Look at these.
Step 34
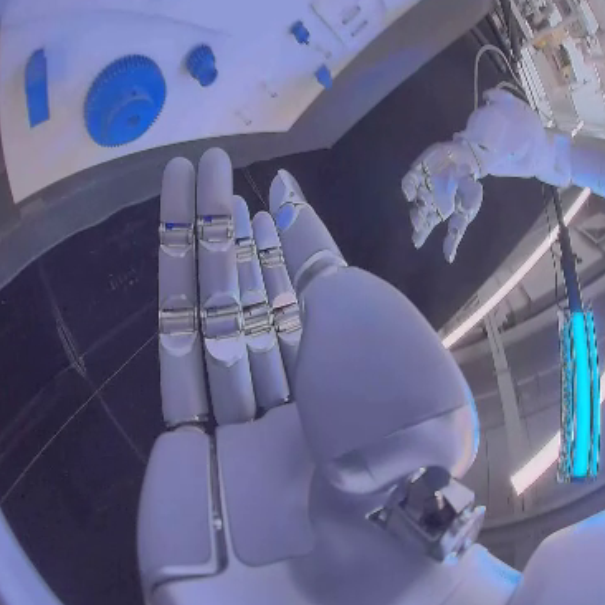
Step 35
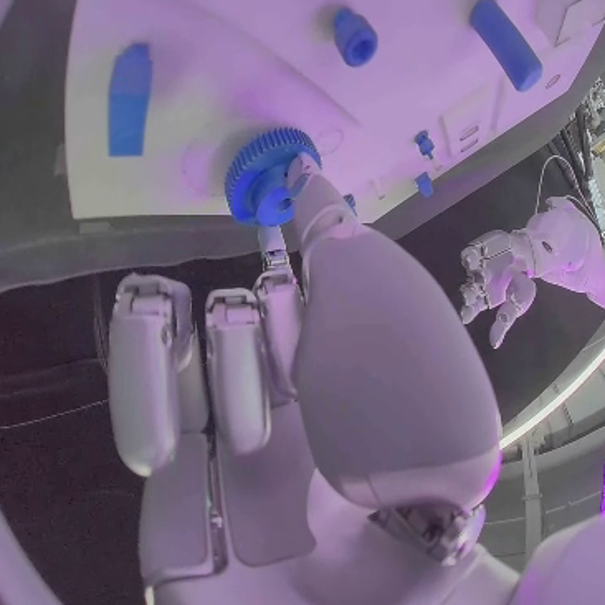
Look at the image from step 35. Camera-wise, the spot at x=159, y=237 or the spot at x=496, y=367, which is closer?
the spot at x=159, y=237
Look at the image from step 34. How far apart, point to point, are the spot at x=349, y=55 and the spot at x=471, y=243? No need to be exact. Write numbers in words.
one thousand one hundred ninety-five millimetres
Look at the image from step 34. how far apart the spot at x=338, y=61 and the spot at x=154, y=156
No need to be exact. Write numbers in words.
two hundred seventy-two millimetres
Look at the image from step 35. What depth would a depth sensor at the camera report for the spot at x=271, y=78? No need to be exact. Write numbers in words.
seventy-seven millimetres
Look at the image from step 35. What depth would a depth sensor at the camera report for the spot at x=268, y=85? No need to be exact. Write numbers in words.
eighty millimetres
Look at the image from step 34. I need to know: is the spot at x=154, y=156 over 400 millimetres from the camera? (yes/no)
no
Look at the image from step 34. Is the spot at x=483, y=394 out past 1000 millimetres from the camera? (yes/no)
yes
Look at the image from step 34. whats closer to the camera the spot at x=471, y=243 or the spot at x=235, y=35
the spot at x=235, y=35
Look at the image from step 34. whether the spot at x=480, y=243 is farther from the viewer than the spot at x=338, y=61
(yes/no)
yes
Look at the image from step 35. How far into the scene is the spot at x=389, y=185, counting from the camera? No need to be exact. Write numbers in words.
two hundred forty-eight millimetres
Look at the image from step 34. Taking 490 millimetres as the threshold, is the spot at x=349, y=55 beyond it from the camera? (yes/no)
no
